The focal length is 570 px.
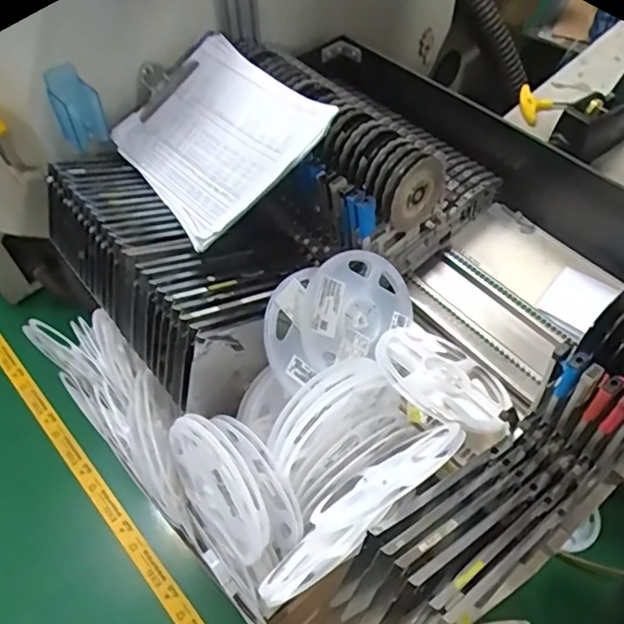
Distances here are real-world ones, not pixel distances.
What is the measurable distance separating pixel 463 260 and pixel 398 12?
58.6 centimetres

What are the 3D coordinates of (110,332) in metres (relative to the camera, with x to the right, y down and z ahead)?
(-0.268, 0.027, 0.757)

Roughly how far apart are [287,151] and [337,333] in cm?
22.6

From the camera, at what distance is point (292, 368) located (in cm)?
65.8

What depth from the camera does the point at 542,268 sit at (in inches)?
33.74

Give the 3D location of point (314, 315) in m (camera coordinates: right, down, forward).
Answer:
(0.003, 0.004, 0.667)

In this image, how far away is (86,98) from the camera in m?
0.765

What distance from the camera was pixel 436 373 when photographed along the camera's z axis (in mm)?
679

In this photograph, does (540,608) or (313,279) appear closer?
(313,279)

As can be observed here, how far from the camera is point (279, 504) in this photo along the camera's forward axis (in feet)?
2.111

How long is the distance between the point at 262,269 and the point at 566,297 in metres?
0.441

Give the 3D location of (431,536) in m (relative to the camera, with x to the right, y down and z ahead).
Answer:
(0.104, 0.195, 0.494)

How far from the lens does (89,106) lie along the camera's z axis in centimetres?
75.3

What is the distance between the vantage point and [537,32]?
65.15 inches

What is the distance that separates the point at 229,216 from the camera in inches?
26.97

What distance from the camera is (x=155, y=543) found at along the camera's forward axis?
5.181ft

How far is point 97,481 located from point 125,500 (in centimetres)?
12.1

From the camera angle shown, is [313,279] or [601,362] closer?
[601,362]

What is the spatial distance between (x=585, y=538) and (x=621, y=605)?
5.91 inches

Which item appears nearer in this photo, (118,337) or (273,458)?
(273,458)

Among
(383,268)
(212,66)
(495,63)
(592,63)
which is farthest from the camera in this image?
(495,63)

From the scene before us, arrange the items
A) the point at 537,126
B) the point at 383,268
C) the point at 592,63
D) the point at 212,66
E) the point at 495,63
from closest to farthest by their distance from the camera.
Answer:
the point at 383,268
the point at 212,66
the point at 537,126
the point at 592,63
the point at 495,63

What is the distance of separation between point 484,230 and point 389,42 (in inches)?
20.18
